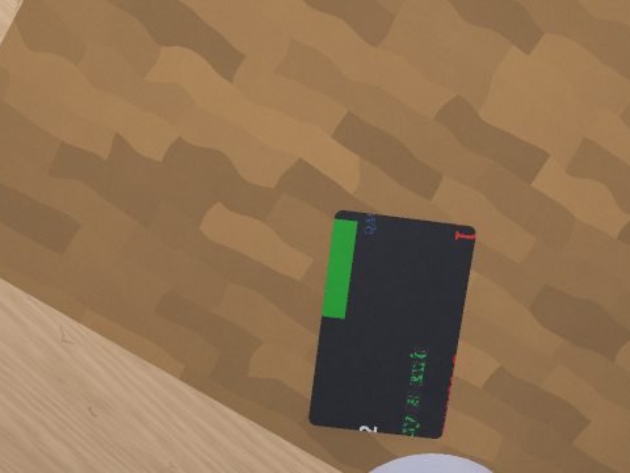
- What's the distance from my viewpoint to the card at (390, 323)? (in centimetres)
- Approx. 20.5 cm.
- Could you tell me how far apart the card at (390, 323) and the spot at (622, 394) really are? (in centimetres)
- Approx. 9.8 cm.
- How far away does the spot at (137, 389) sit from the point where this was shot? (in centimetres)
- Approx. 21.0 cm.
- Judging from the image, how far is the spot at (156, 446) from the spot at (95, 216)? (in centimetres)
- Approx. 9.4 cm.
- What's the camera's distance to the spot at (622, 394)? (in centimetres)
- Approx. 21.0 cm.
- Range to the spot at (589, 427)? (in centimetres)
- Approx. 21.1 cm.
